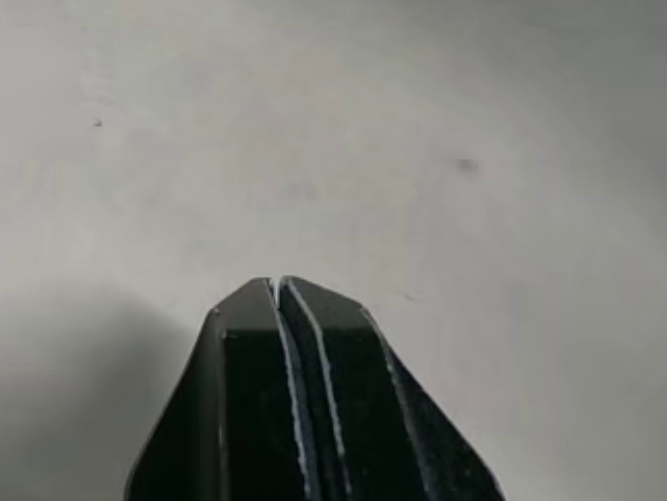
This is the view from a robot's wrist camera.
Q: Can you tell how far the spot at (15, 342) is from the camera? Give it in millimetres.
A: Roughly 117 millimetres
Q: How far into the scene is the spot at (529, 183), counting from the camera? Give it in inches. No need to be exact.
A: Roughly 7 inches
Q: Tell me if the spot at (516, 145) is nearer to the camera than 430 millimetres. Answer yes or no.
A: Yes
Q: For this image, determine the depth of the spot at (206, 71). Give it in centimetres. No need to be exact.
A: Roughly 15 centimetres
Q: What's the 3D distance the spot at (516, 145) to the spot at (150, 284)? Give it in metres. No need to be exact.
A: Roughly 0.09 metres
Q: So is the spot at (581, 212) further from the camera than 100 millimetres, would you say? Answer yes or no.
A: Yes
